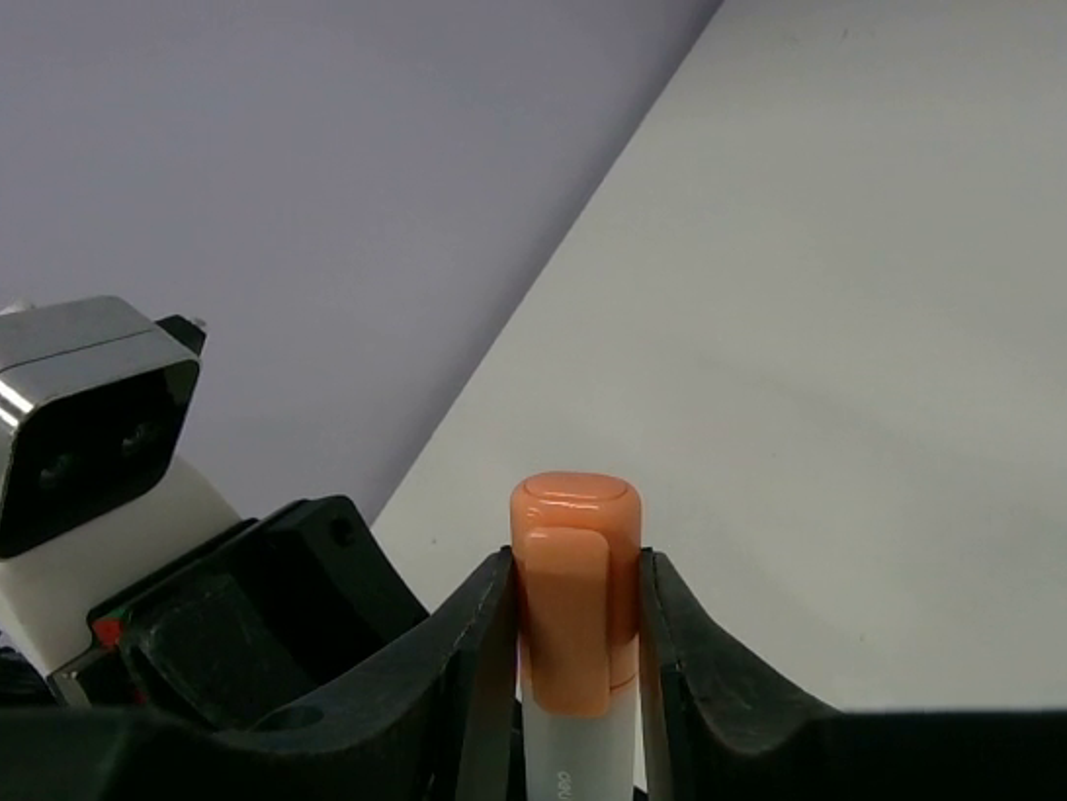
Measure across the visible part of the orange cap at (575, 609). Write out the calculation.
Real span ≈ 4.6 cm
Edges: (575, 473), (575, 714)
Span in the image = 714 − 473 = 241 px
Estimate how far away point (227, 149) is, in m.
0.512
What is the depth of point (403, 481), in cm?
61.3
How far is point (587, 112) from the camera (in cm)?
62.1
